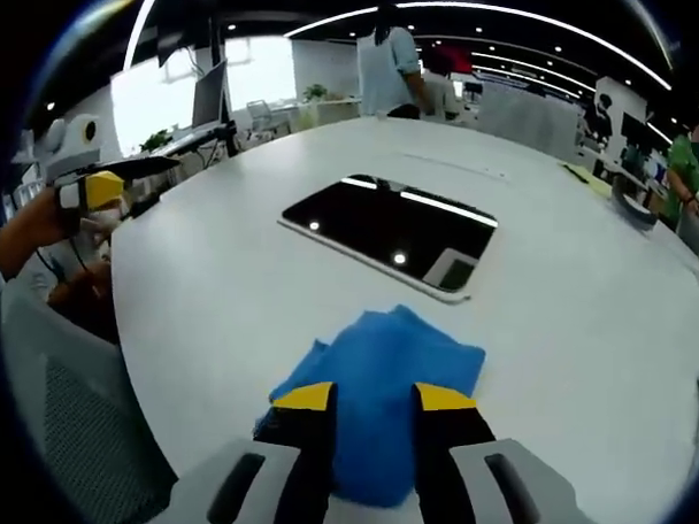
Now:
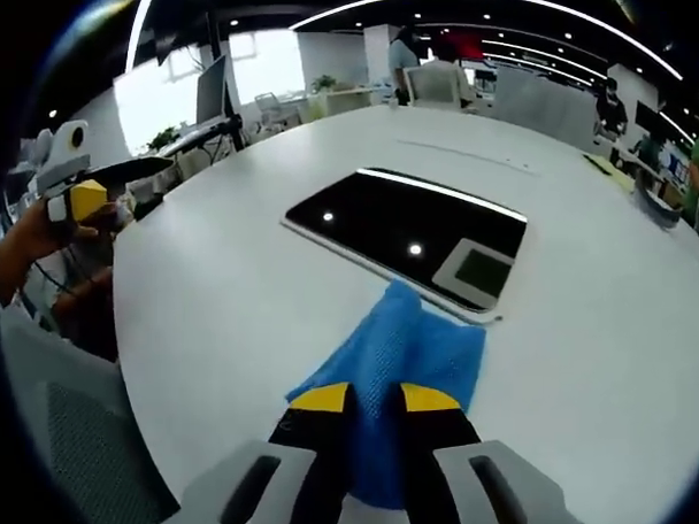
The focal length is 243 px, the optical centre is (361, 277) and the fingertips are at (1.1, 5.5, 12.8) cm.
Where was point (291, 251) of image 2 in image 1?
[286, 248]
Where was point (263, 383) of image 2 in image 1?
[256, 374]
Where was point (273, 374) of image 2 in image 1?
[265, 365]
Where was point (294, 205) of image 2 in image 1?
[290, 205]
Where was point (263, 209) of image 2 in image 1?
[259, 210]
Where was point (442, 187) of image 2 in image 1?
[420, 194]
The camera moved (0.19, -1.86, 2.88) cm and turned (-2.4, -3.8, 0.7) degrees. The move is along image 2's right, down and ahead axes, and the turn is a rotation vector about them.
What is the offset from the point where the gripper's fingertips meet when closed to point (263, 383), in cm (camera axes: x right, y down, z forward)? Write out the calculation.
Match in image 1: (256, 374)
Lens distortion: too large to triangulate
Depth by eye ≈ 13.4 cm
Right of the camera ≈ -6.1 cm
Down from the camera ≈ 6.7 cm
From the fingertips = (right, down, depth) − fingertips = (-6.1, 6.7, 13.4) − (1.1, 5.5, 12.8) = (-7.2, 1.2, 0.6) cm
Between the fingers? no
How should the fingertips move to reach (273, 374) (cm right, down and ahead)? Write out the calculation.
Match in image 1: (265, 365)
Lens distortion: too large to triangulate
Depth by eye ≈ 13.8 cm
Right of the camera ≈ -5.6 cm
Down from the camera ≈ 6.1 cm
From the fingertips = (right, down, depth) − fingertips = (-5.6, 6.1, 13.8) − (1.1, 5.5, 12.8) = (-6.7, 0.6, 1.0) cm
Between the fingers? no
